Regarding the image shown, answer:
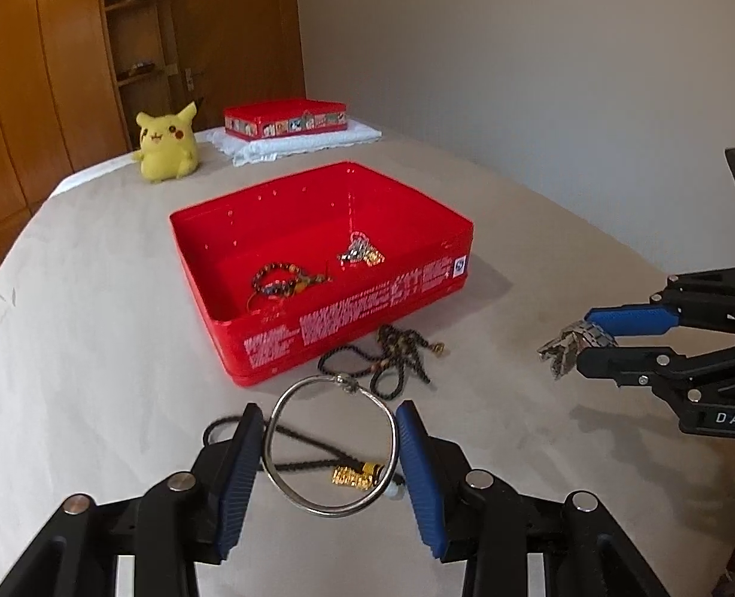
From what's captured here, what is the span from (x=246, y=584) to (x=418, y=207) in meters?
0.378

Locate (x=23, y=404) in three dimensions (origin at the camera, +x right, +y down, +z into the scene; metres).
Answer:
(-0.329, 0.100, 0.226)

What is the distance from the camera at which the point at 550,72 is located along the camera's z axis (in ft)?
2.976

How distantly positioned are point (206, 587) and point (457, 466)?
17.8 cm

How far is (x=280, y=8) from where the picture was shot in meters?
2.058

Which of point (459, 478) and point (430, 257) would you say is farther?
point (430, 257)

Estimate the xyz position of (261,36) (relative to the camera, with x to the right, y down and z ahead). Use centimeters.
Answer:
(-71.7, -196.2, 213.2)

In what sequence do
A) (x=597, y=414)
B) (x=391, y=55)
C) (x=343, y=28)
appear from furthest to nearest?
(x=343, y=28) > (x=391, y=55) > (x=597, y=414)

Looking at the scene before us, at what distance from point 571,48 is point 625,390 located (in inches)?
42.27

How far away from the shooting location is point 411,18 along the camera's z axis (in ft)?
4.245

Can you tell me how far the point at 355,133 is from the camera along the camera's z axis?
80.0cm

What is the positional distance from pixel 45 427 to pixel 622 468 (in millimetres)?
473

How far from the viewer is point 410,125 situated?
1.654m

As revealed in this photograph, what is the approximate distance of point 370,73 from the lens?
1.752 m

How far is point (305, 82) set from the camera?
250.7 centimetres

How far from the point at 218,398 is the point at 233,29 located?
279.9cm

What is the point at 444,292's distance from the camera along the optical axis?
35.1 centimetres

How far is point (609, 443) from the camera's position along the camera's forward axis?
8.74 inches

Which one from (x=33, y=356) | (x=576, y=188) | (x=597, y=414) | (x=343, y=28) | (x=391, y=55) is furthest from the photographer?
(x=343, y=28)

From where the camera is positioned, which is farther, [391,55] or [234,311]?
[391,55]

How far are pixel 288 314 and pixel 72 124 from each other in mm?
2159

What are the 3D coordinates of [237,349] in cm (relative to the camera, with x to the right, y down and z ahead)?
(-9.1, 3.5, 24.4)

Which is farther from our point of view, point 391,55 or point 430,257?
point 391,55
